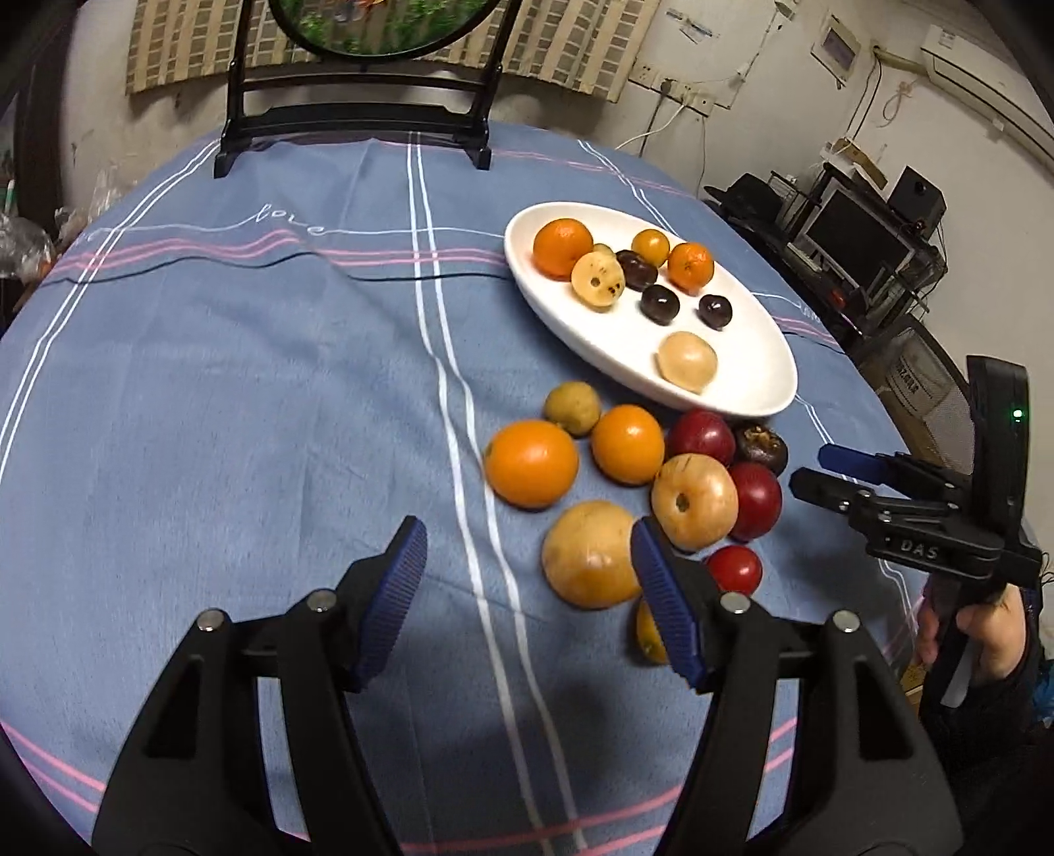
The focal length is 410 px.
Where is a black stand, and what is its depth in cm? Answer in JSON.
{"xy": [466, 129], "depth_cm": 44.8}
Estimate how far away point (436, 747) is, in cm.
10.2
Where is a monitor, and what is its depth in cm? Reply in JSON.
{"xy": [840, 218], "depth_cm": 105.7}
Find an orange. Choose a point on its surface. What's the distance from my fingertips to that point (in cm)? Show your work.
Where the fingertips would meet: pixel (525, 524), depth ≈ 13.1 cm
Orange: pixel (532, 459), depth ≈ 15.8 cm
Ahead = object depth - fingertip depth = 15.8 - 13.1 = 2.7 cm
Right of the fingertips ≈ 0.3 cm
Down from the fingertips ≈ -1.9 cm
Distance = sqrt(ahead^2 + right^2 + down^2) = sqrt(2.7^2 + 0.3^2 + (-1.9)^2) = 3.3 cm
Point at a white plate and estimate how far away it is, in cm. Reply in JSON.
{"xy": [755, 382], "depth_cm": 28.5}
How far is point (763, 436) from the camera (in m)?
0.224
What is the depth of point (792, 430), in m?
0.272
